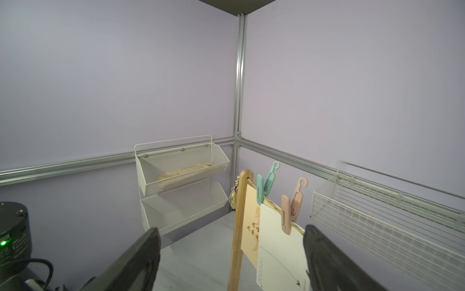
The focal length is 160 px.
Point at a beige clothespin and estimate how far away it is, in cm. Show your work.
Pixel: (289, 208)
Endpoints: (281, 201), (300, 207)
Span in pixels = √((300 − 281)² + (207 − 201)²) = 20 px
True span ≈ 2.8 cm
Distance from the camera = focal length × true span ÷ span in pixels = 160 × 2.8 ÷ 20 = 22.4 cm
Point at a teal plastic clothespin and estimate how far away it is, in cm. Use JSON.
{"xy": [264, 189], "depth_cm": 29.0}
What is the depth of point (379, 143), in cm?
43.6
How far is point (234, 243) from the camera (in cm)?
38.6
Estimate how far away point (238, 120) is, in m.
0.852
